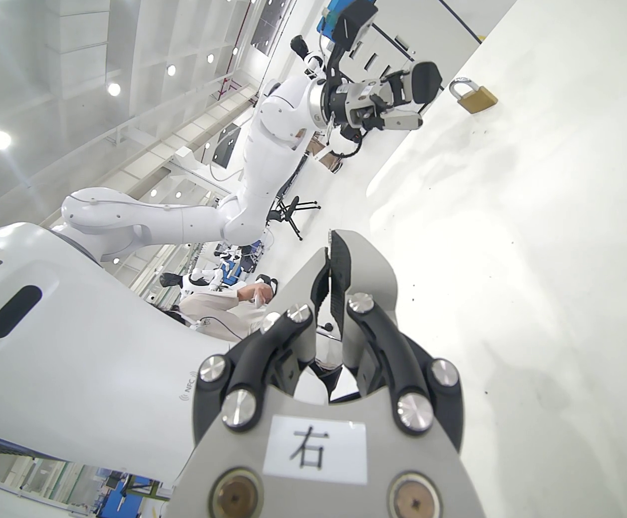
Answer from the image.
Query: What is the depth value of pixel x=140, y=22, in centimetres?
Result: 281.6cm.
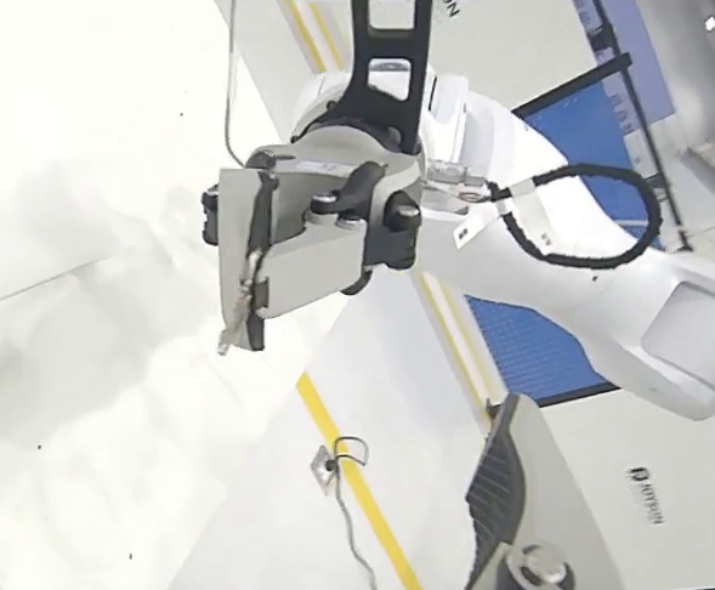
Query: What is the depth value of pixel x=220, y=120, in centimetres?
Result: 56.6cm.
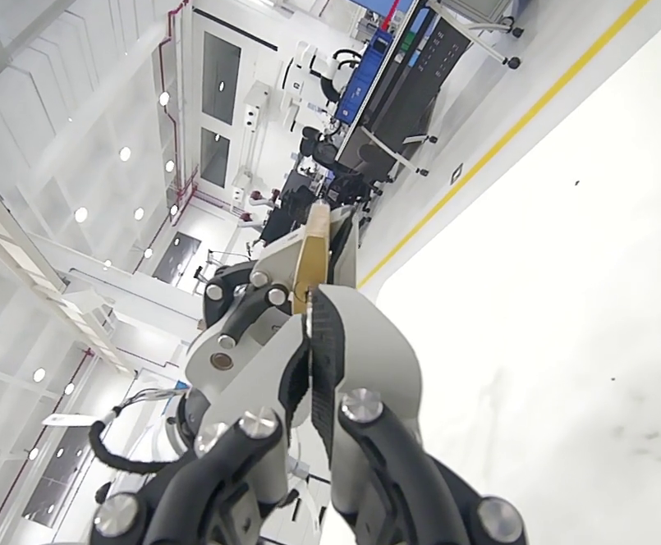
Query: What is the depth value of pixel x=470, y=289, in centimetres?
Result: 42.2cm.
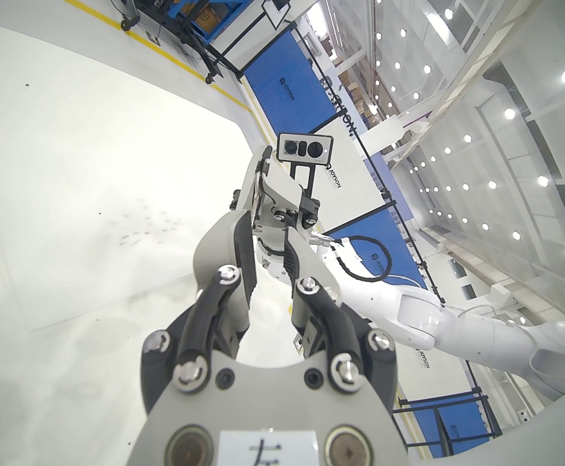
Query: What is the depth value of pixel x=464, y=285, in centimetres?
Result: 436.7cm.
